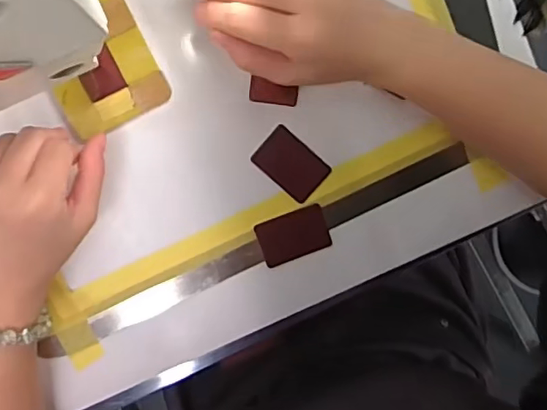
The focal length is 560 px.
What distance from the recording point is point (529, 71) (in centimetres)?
36.5

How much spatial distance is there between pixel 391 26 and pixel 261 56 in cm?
8.5

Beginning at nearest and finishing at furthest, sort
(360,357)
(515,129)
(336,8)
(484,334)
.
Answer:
(336,8), (515,129), (360,357), (484,334)

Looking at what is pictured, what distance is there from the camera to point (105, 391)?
426mm

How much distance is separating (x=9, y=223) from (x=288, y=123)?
20.1 cm

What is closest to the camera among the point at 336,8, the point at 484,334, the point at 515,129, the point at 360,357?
the point at 336,8

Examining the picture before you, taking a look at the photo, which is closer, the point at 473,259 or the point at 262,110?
the point at 262,110

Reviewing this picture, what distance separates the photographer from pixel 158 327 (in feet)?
1.47

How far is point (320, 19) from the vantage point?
0.31 metres

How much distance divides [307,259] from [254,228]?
2.04 inches

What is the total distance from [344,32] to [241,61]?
0.205ft

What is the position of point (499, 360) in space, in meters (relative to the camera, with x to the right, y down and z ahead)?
(0.231, 0.160, 0.582)

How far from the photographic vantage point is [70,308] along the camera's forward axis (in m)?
0.40

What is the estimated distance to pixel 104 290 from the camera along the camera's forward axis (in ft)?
1.32

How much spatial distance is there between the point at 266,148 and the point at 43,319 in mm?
191

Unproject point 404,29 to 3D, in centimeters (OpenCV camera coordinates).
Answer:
(8.2, -10.9, 35.2)

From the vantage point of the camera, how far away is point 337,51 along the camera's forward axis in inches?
13.05

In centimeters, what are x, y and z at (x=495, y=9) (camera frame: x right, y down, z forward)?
(16.4, -14.5, 42.1)

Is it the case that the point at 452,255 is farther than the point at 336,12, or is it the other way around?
the point at 452,255

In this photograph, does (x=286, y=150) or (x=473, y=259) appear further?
(x=473, y=259)

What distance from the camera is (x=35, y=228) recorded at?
0.30 metres

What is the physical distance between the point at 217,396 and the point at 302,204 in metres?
0.22

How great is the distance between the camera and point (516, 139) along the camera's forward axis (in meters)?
0.39
